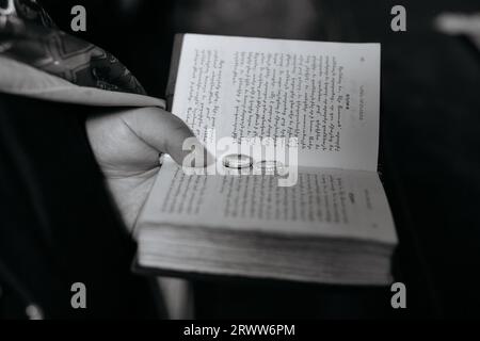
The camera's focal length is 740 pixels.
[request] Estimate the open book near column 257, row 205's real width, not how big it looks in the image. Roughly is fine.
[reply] Approximately 18 cm
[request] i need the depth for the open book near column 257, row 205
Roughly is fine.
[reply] Approximately 51 cm
